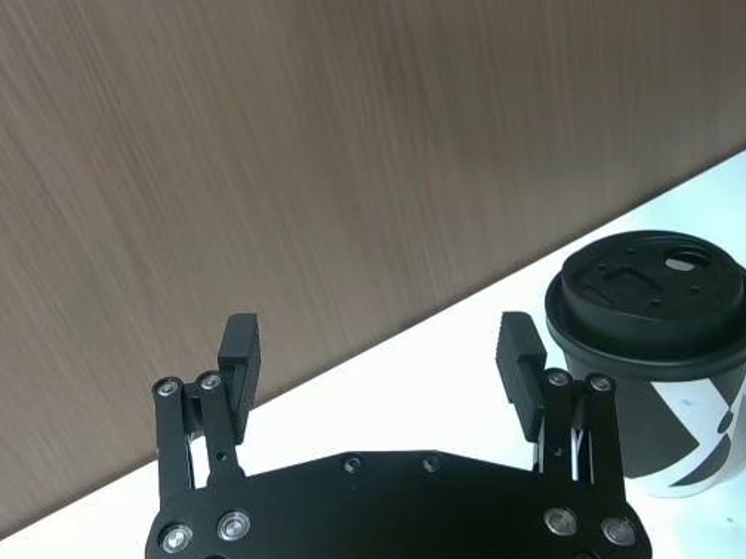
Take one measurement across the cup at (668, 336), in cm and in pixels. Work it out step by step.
True span: about 10.7 cm
Opposite edges: (614, 236), (730, 449)
Span in the image = sqrt((730 - 614)^2 + (449 - 236)^2) = 243 px
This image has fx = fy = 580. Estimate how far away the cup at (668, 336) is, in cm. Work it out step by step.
Depth = focal length * true span / span in the image = 580 * 10.7 / 243 = 25.5 cm
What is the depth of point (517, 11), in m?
0.40
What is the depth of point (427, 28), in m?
0.38
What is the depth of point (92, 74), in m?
0.30
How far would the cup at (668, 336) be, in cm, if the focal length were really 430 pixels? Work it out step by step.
Depth = focal length * true span / span in the image = 430 * 10.7 / 243 = 18.9 cm
